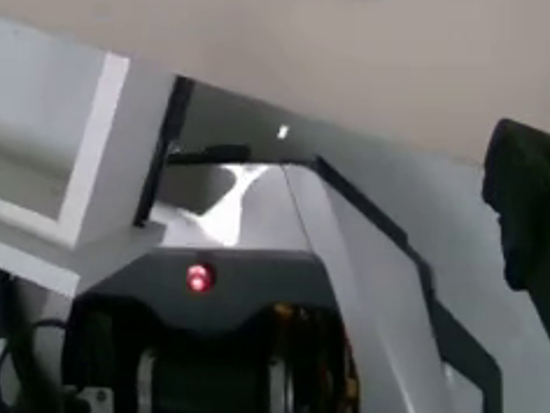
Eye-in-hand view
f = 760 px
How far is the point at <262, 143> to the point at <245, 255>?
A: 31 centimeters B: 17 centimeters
B
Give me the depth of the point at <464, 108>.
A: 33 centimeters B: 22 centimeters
B
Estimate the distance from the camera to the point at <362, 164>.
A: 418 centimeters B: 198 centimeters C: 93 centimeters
C
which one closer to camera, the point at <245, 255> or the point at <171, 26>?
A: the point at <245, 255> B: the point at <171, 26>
B
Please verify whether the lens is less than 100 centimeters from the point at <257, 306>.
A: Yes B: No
A
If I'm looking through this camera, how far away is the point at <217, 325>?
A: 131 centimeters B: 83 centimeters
B
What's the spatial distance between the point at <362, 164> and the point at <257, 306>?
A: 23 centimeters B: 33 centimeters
A
